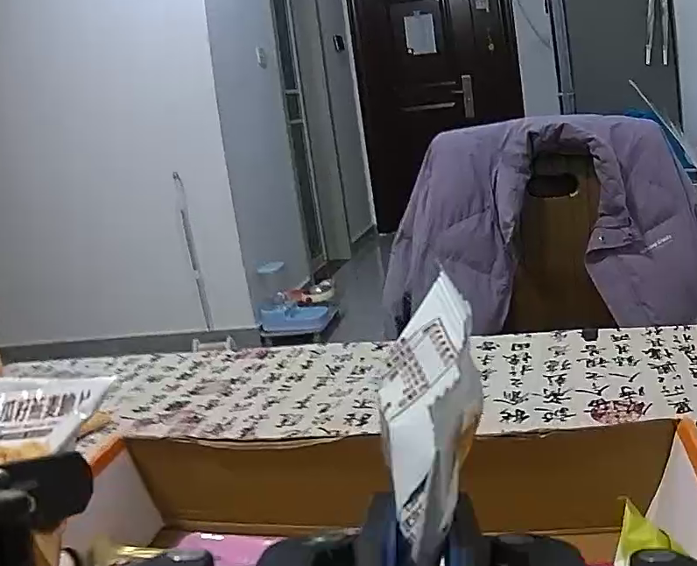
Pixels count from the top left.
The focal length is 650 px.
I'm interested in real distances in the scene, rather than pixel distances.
Prompt: Distance of the spot at (557, 388) relative to the spot at (461, 199)? No need to be exact. Spell it out.
Response: two feet

Prompt: Distance of the spot at (579, 173) relative to the spot at (630, 76)? No need to be exact. Spell it out.
Response: six feet

Prompt: Distance of the spot at (140, 261) relative to the spot at (636, 5)? No need to be exact. Spell it out.
Response: eight feet

Prompt: Pick the farther one: the spot at (557, 388) or the spot at (140, 261).
Response: the spot at (140, 261)

Prompt: What is the depth value of the spot at (636, 5)? No need to be exact. Spell it out.
Response: eight feet

Prompt: Tell me the distance between the camera and the spot at (579, 173). No need to be exact. Spell it out.
Response: four feet

